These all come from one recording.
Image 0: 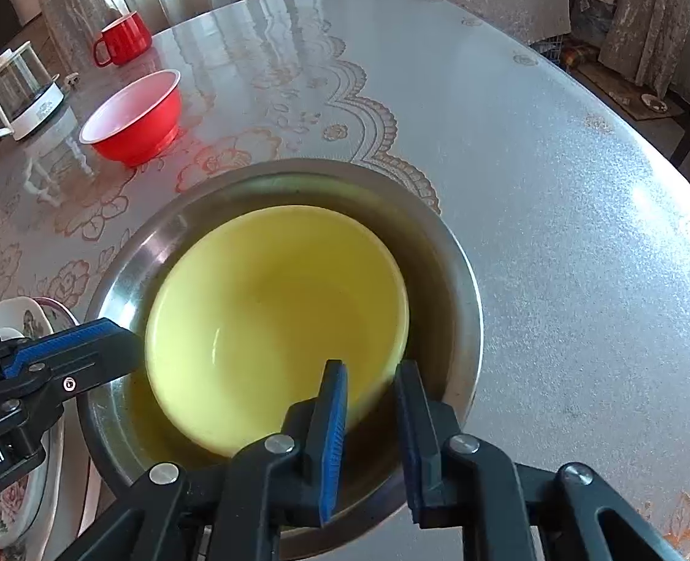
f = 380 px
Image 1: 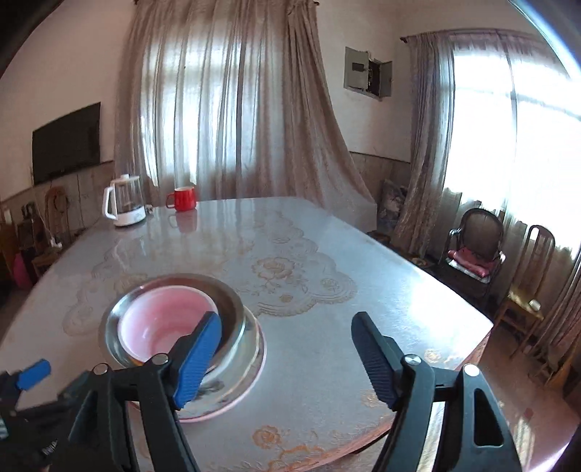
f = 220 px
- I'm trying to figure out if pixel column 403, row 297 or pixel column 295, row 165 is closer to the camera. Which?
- Pixel column 403, row 297 is closest.
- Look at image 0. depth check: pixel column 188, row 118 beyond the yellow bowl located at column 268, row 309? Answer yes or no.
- yes
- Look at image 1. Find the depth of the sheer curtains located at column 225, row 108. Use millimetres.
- Maybe 1580mm.
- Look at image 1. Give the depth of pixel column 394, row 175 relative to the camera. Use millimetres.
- 2569mm.
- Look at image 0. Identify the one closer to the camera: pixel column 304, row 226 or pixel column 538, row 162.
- Closer: pixel column 304, row 226
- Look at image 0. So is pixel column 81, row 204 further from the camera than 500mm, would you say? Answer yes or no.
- no
